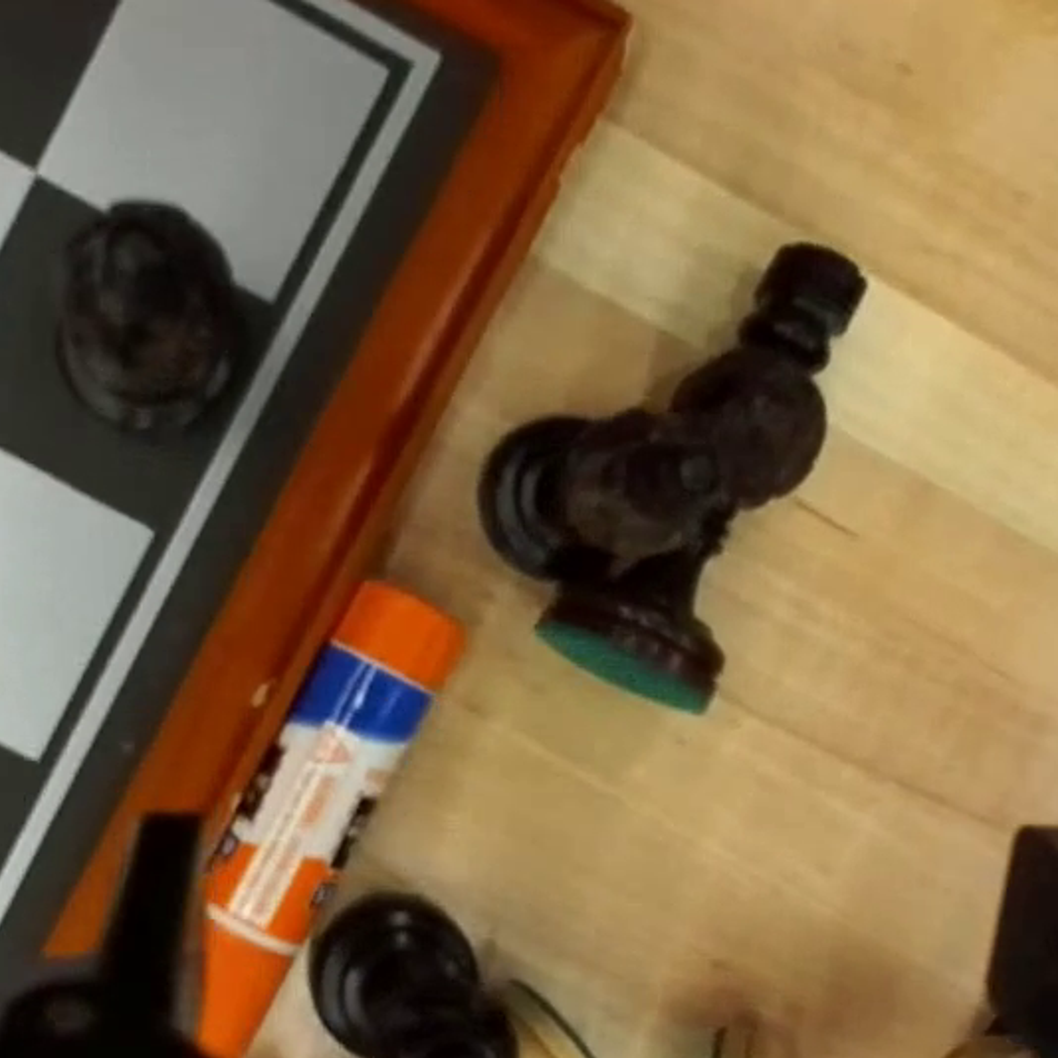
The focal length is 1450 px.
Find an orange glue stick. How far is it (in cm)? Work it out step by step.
Position in the image: (321, 781)
Edge pixels: (247, 787), (352, 843)
Span in the image = sqrt((352 - 247)**2 + (843 - 787)**2) = 119 px
Real span ~ 1.9 cm
Distance from the camera = focal length * real span / span in the image = 1450 * 1.9 / 119 = 23.2 cm
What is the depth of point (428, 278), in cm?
22.7
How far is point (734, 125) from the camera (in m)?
0.249
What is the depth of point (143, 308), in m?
0.168
